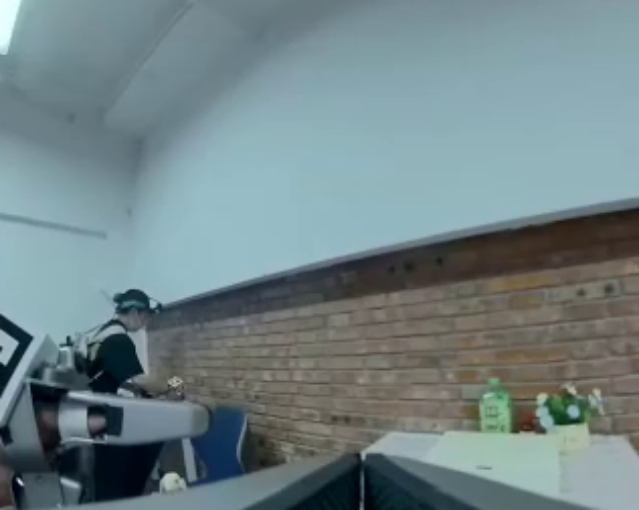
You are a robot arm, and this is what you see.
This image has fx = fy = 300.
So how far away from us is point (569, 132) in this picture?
around 27.7 in
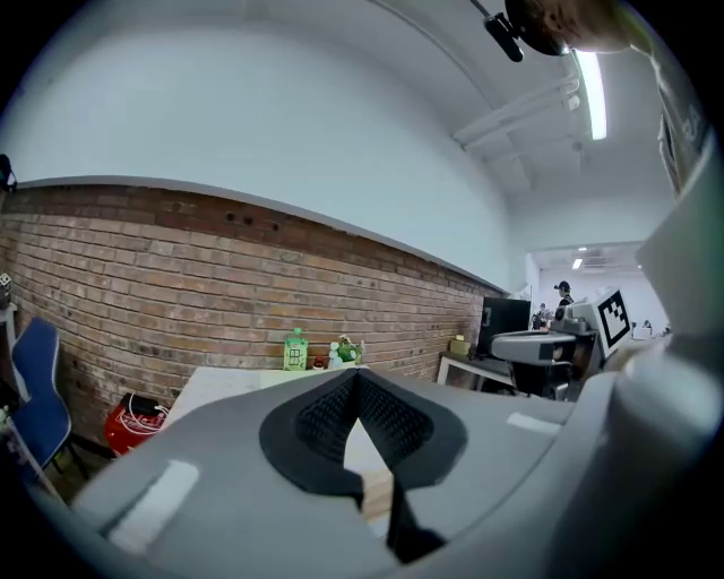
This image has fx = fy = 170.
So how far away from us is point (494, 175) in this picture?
around 74.3 in
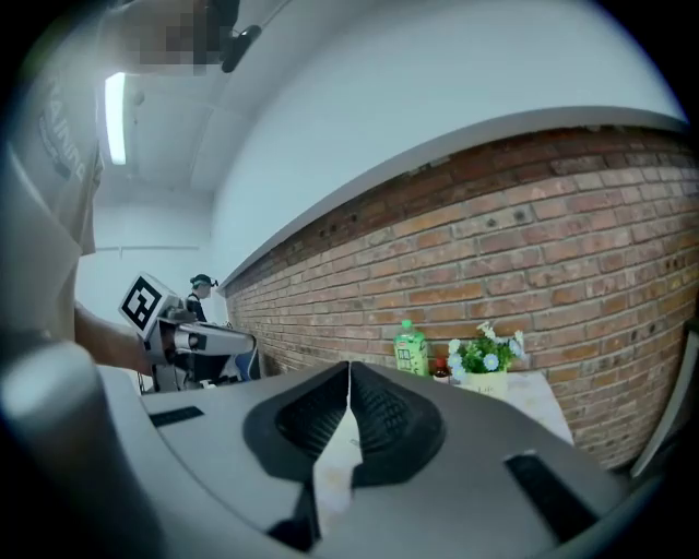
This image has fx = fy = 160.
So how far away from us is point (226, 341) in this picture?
around 6.4 in
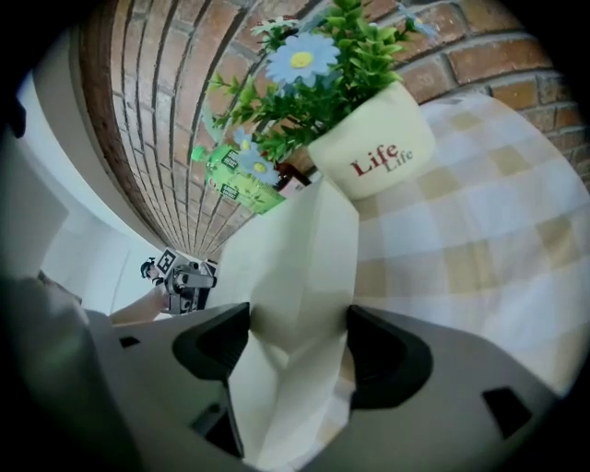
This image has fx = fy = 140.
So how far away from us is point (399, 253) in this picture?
around 3.4 in
